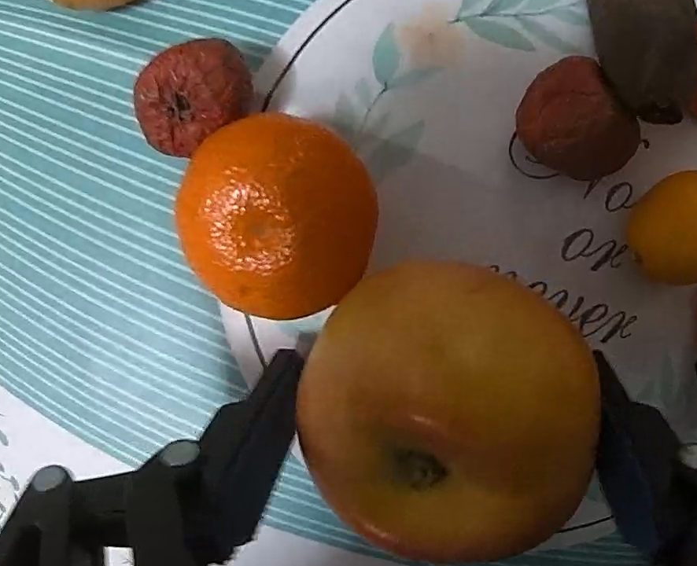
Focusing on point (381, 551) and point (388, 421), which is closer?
point (388, 421)

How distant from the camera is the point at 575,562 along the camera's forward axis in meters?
0.132

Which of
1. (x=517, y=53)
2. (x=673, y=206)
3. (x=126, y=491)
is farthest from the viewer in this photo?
(x=517, y=53)

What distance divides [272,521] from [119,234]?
0.311 ft

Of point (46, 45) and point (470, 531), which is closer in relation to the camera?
point (470, 531)

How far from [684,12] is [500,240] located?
7.8 cm

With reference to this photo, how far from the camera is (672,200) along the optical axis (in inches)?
3.98

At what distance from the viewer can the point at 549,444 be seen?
7.5 cm

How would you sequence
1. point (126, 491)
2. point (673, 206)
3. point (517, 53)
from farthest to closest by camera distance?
point (517, 53)
point (673, 206)
point (126, 491)

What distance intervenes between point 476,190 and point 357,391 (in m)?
0.070

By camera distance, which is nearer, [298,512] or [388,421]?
[388,421]

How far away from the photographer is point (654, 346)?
12.6cm

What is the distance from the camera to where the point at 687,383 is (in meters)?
0.126

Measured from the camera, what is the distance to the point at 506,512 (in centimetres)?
7.7

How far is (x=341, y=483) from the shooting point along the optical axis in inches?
3.44

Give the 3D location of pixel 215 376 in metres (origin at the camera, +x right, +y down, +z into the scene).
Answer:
(-0.038, 0.026, 0.132)

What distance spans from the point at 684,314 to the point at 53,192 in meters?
0.202

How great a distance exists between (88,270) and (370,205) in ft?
0.293

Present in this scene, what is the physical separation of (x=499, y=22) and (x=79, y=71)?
0.132 m

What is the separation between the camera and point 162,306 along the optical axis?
0.430 ft

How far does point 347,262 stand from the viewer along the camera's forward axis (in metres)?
0.103

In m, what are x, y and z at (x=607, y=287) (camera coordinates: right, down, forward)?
(0.074, 0.002, 0.125)

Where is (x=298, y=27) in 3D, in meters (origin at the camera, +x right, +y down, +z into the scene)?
(-0.017, -0.072, 0.124)
